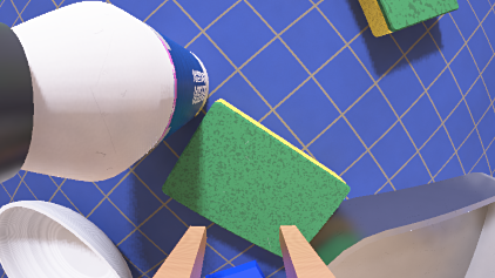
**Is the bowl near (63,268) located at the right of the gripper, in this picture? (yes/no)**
no

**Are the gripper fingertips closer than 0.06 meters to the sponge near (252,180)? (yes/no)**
yes

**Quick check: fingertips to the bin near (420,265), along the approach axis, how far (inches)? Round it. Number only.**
3

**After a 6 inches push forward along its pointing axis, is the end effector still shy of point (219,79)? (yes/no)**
no

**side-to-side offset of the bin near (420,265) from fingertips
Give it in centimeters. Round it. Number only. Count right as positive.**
18

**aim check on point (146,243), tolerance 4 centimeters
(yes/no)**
no

